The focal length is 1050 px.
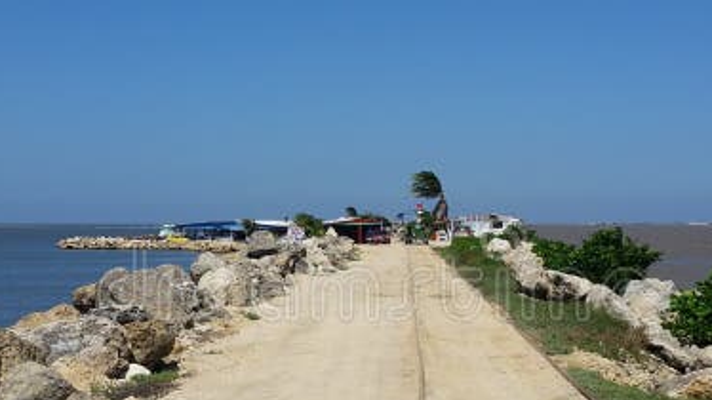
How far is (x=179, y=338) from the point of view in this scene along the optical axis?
66.4ft

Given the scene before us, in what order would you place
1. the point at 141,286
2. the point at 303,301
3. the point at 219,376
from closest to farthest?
the point at 219,376 → the point at 141,286 → the point at 303,301

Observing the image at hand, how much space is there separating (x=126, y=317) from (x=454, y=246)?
40.3 metres

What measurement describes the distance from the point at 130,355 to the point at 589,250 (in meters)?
21.7

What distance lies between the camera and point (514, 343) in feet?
64.9

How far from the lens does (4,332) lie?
15.0 metres

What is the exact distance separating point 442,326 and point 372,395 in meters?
8.08

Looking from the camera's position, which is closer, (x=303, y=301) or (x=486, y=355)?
(x=486, y=355)

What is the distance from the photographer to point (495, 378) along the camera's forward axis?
52.5 feet

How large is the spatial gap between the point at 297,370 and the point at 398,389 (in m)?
2.39

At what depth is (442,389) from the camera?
49.3 ft

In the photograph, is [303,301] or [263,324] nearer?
[263,324]

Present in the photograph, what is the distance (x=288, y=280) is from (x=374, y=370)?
1917cm

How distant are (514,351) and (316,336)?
14.7 feet

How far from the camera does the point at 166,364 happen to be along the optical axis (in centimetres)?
1731

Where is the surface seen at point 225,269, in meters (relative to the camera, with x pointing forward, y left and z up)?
(28.23, 3.50, -1.89)

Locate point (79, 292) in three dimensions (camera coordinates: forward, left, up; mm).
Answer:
(26291, 6917, -2327)

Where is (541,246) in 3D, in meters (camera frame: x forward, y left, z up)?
(43.67, -7.78, -1.97)

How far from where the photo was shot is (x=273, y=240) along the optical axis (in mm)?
47065

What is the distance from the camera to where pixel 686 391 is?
1393 cm

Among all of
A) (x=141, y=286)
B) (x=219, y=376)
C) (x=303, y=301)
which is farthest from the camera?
(x=303, y=301)

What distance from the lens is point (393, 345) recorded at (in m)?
19.8
